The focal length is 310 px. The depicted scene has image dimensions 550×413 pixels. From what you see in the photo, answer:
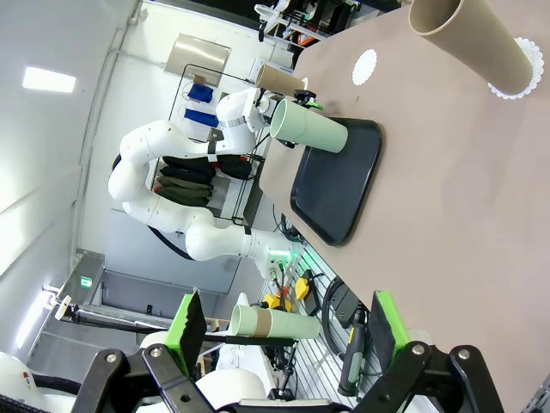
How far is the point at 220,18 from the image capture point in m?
3.860

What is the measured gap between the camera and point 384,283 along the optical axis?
46.6 cm

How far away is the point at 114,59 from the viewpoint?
363.8 centimetres

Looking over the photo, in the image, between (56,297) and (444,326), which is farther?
(56,297)

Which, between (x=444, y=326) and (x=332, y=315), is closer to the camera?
(x=444, y=326)

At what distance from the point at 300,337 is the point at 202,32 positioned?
4398 millimetres

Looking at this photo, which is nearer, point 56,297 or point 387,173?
point 387,173

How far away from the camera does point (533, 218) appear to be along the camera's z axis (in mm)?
253

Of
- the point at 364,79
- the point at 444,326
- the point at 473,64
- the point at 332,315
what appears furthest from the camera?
the point at 332,315

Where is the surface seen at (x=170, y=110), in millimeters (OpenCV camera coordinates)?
(-1510, -1492, 4123)

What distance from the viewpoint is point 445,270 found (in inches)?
14.19

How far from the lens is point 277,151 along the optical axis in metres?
1.138

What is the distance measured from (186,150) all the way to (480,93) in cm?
82.3

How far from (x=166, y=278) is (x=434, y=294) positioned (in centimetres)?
462.0

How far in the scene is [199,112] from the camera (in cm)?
411.9

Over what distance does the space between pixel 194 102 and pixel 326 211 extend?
3962 millimetres

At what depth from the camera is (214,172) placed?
4222 millimetres

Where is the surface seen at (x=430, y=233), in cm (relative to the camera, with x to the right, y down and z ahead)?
(21.7, 2.6, 39.9)

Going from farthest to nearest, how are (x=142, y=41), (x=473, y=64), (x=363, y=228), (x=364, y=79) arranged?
(x=142, y=41)
(x=364, y=79)
(x=363, y=228)
(x=473, y=64)

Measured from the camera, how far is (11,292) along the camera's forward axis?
2.221 meters

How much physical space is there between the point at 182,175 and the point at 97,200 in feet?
5.152

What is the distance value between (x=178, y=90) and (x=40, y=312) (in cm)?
345.8

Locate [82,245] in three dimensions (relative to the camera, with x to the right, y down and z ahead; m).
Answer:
(-3.170, 0.505, 4.423)
